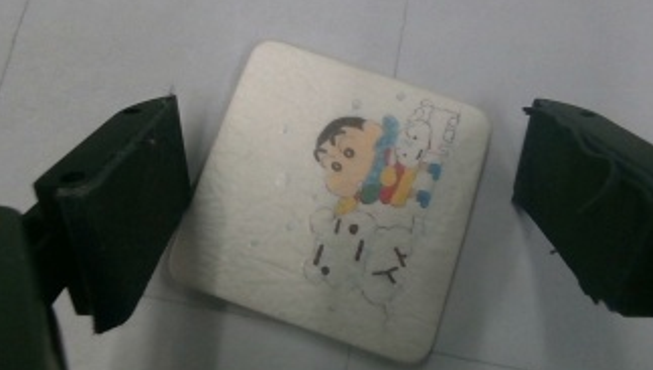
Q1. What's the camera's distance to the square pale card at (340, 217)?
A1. Approximately 101 mm

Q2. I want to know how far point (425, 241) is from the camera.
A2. Approximately 100 mm

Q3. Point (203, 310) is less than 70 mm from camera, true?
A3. No

